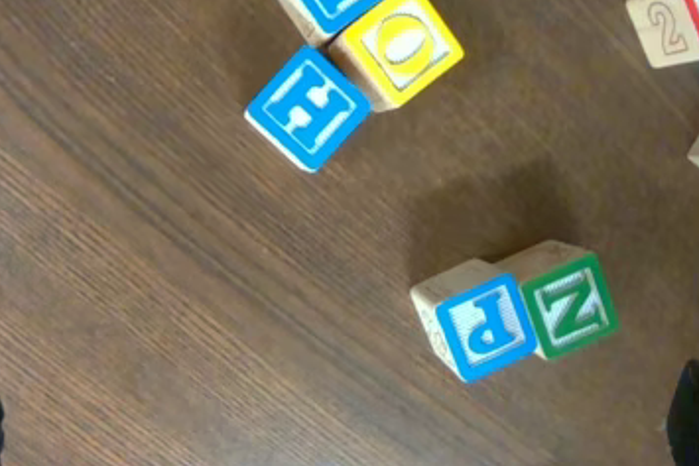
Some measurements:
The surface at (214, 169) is 0.0 centimeters above the work surface.
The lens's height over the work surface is 23.5 centimeters.
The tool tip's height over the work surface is 14.2 centimeters.
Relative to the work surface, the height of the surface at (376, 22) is 3.1 centimeters.
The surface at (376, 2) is 3.0 centimeters above the work surface.
